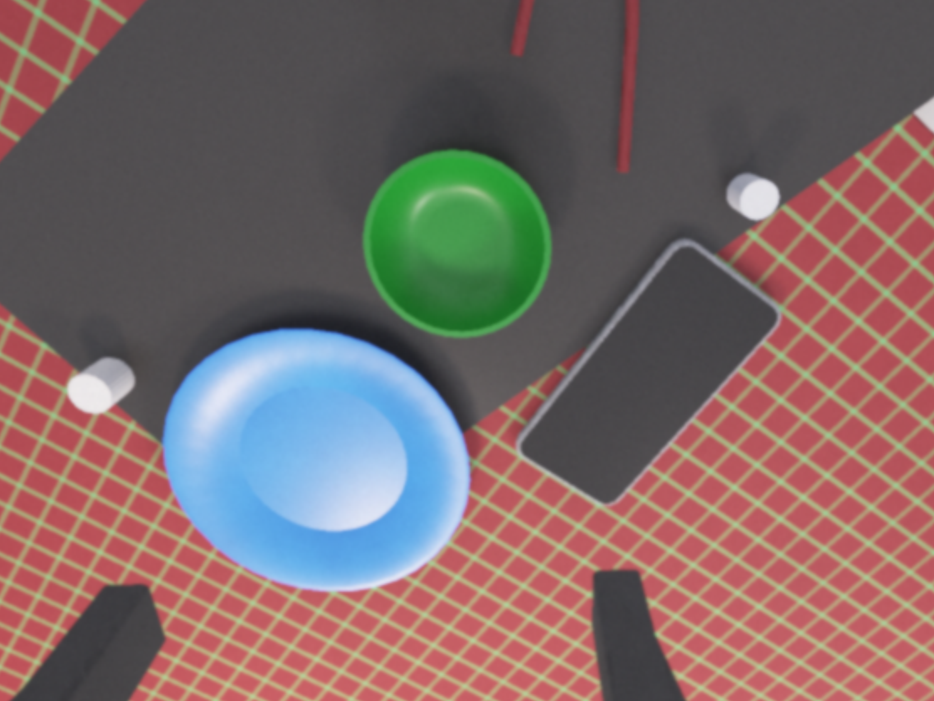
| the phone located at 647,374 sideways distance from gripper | 10.1 centimetres right |
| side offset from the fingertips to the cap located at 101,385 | 19.6 centimetres left |
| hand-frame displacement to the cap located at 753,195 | 14.0 centimetres right, 3.4 centimetres up and 23.7 centimetres forward |
